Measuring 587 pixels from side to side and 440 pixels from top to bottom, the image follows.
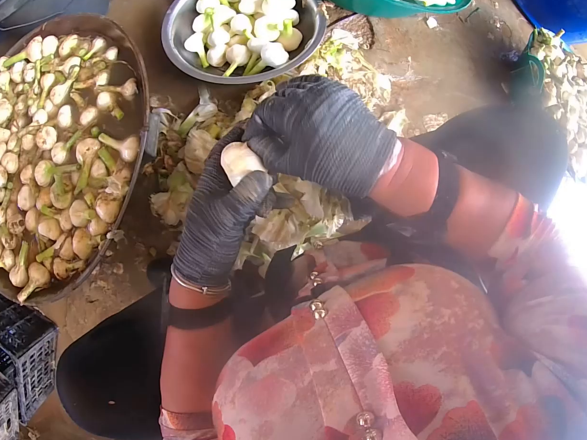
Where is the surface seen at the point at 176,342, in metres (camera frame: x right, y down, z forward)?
(-0.123, 0.125, 0.269)

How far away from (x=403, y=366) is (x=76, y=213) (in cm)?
59.5

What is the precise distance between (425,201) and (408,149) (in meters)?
0.046

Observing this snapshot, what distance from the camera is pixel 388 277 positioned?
0.218m

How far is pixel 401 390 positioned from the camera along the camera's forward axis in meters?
0.146

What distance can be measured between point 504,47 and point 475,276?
99.3cm

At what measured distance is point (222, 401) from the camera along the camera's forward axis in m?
0.193

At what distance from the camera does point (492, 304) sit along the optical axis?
0.652 feet

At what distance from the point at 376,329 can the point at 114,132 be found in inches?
21.53

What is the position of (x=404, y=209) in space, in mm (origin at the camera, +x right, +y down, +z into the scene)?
(92, -10, 232)

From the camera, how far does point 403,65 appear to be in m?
0.663

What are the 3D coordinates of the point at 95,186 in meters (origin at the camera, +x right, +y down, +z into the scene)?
(-0.376, -0.072, 0.464)

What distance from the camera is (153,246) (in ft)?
2.110

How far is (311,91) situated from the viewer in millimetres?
217

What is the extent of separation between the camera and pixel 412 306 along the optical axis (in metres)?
0.187

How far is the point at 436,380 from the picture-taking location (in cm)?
14.0
